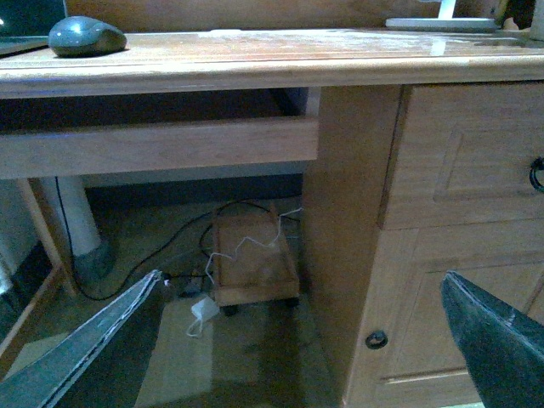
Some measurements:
How much further along its pointing direction must the tool tip go to reach the level of the mouse @ column 87, row 36?
346 mm
I'm aiming for the mouse @ column 87, row 36: left or right from here?
Left
